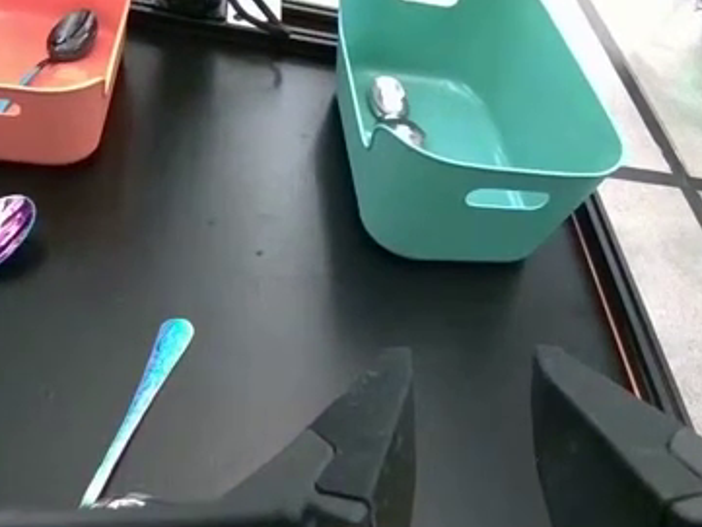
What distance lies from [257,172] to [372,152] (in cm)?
12.3

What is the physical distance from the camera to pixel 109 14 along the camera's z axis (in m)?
0.556

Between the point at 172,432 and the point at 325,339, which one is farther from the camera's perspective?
the point at 325,339

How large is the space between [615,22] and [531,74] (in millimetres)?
2637

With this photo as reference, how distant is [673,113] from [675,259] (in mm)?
846

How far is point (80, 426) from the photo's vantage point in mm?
362

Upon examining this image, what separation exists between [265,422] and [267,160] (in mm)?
232

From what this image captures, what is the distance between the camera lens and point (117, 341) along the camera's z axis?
1.312 feet

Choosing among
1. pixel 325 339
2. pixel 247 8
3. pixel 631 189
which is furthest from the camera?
pixel 631 189

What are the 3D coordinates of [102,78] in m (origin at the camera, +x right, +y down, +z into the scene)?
(-0.159, -0.119, 0.427)

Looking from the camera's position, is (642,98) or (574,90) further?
(642,98)

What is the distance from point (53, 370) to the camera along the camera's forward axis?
0.380 meters

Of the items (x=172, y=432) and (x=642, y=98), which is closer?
(x=172, y=432)

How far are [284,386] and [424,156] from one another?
16.8cm

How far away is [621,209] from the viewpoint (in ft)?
6.404

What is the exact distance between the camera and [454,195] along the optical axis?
1.365 feet

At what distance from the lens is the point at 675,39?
2.825 m

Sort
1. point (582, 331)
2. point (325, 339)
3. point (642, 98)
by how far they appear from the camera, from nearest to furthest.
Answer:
point (325, 339) < point (582, 331) < point (642, 98)

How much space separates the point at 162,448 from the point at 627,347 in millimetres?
342

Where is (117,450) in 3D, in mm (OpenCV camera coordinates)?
(-127, 102, 356)

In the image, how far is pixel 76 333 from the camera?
0.399 meters

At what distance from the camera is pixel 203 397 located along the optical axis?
387mm

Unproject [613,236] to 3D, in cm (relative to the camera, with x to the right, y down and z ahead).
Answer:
(22.9, -2.4, 53.5)
